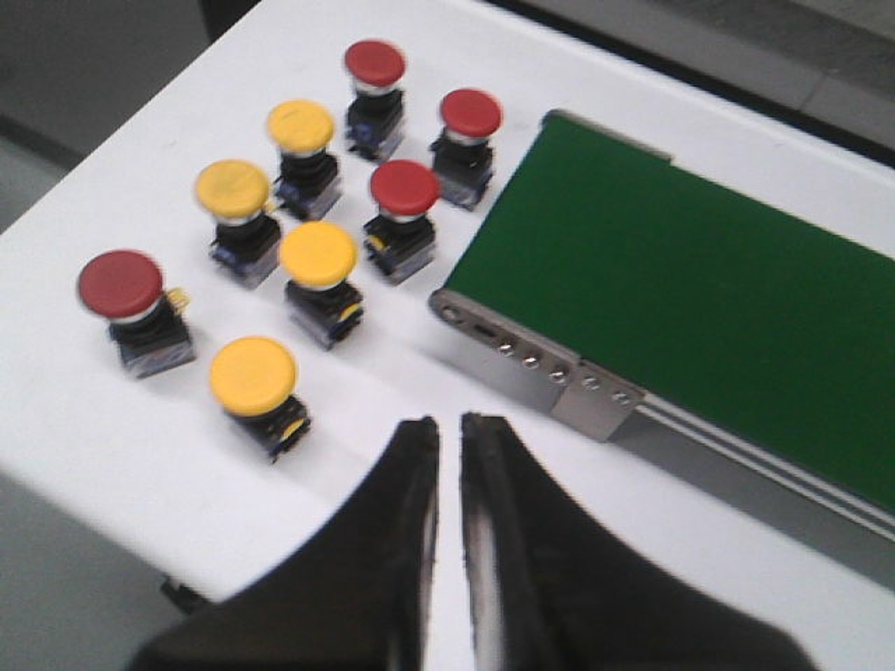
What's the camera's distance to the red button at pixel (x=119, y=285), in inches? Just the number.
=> 12.6
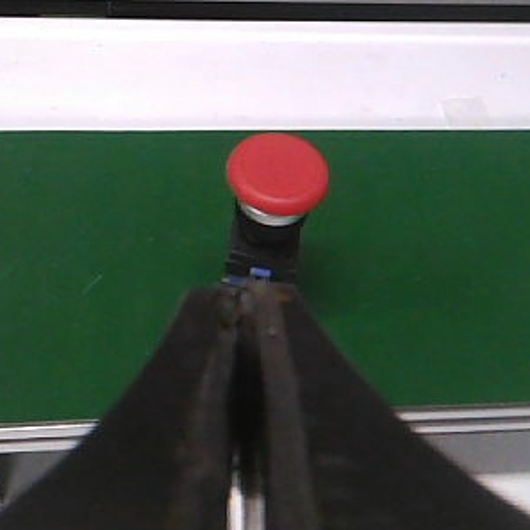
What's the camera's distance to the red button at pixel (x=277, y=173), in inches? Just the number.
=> 13.3
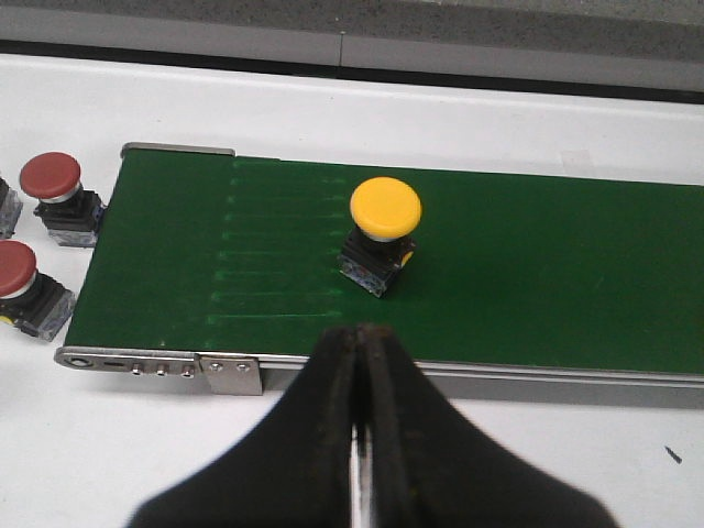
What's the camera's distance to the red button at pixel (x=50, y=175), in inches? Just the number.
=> 14.1
